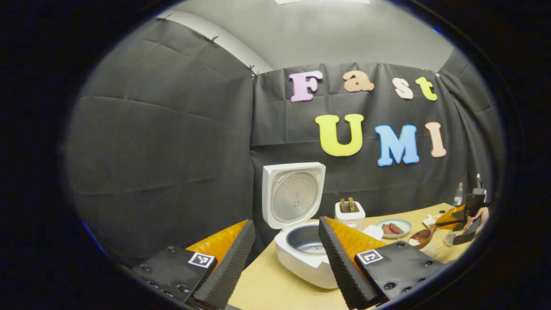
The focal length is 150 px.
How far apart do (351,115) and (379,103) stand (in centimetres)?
28.3

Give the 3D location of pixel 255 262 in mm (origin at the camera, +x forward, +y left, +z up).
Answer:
(458, 91, -512)

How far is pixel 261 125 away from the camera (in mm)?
1245

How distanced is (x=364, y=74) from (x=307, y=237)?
55.49 inches

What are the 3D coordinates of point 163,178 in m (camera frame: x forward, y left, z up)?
(0.555, 0.545, -0.124)

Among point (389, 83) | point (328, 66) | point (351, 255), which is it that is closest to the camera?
point (351, 255)

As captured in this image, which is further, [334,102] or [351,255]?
[334,102]

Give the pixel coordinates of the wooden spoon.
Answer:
(422, 237)

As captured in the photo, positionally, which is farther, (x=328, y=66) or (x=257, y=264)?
(x=328, y=66)

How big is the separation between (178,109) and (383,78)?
1556mm

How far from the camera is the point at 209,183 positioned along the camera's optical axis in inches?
32.46

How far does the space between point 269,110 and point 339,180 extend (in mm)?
874

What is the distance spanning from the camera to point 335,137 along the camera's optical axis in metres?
0.987

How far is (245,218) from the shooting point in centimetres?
105.2

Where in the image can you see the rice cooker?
(305, 251)

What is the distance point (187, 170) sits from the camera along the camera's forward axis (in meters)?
0.698

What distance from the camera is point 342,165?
96.4 centimetres

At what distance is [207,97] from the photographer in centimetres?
83.8

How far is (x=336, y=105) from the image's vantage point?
101.9cm
